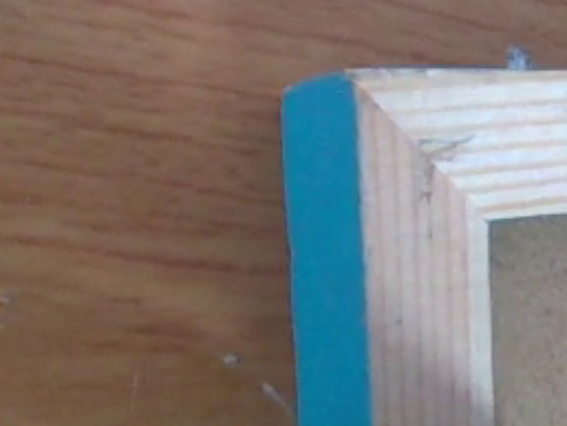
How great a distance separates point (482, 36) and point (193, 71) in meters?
0.037

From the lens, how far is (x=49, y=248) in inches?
3.57

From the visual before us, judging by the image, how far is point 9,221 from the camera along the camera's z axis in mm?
89

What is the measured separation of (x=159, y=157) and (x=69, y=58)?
0.53 inches

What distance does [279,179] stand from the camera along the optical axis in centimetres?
9.8

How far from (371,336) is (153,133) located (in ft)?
0.105

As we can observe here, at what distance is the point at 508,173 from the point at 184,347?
0.039m

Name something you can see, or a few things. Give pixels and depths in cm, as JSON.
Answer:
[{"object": "side rail", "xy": [429, 250], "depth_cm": 8.3}]

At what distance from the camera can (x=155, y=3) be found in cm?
9.3

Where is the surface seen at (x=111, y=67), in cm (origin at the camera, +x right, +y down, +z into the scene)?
(-1.7, -1.5, 9.2)

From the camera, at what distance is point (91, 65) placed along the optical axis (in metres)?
0.091

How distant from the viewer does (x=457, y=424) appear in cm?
8.6

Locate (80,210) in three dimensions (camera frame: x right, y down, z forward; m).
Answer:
(-0.020, 0.000, 0.092)

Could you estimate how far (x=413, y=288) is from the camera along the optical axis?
8.3 cm

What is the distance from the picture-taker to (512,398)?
10.2 centimetres
